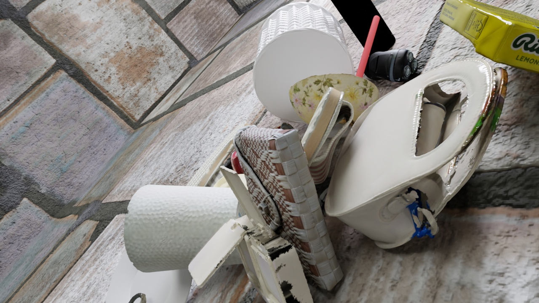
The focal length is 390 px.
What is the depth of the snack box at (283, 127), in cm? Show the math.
Opposite edges: (233, 170), (287, 122)
True size ≈ 13.3 cm
Size in the image = √((287 − 233)² + (170 − 122)²) = 72 px
Distance = focal length × true size ÷ size in the image = 390 × 13.3 ÷ 72 = 72.0 cm
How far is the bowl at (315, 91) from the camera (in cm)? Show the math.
Opposite edges: (289, 97), (379, 96)
True size ≈ 14.2 cm
Size in the image = √((379 − 289)² + (97 − 96)²) = 90 px
Distance = focal length × true size ÷ size in the image = 390 × 14.2 ÷ 90 = 61.5 cm
